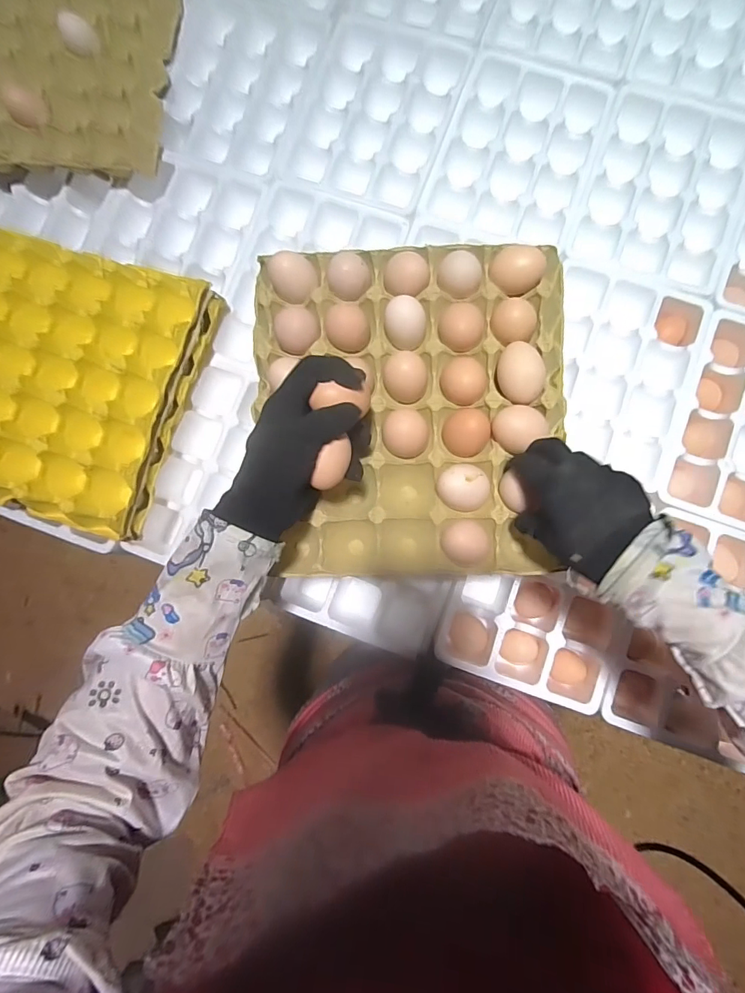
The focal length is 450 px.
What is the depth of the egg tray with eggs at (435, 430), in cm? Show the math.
Endpoints: (408, 247), (408, 576)
Real span ≈ 29.7 cm
Span in pixels = 576 − 247 = 329 px
Depth = focal length × real span / span in pixels = 450 × 29.7 / 329 = 40.6 cm
